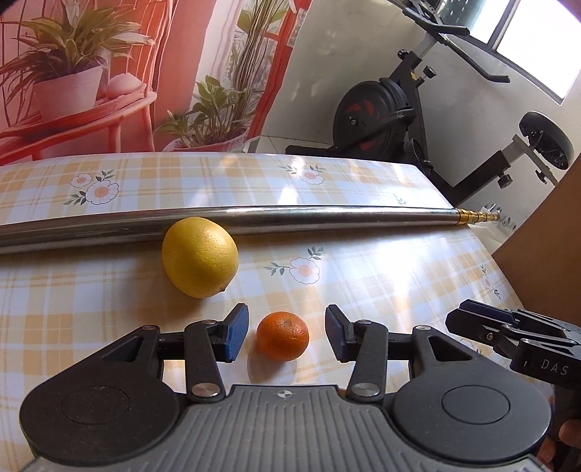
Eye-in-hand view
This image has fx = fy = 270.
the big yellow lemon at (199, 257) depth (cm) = 17.4
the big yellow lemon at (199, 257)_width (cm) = 5.8
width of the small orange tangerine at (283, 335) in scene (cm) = 3.8
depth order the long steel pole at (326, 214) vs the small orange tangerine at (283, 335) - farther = long steel pole
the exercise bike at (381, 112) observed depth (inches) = 40.8
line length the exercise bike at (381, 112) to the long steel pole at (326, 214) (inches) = 39.7
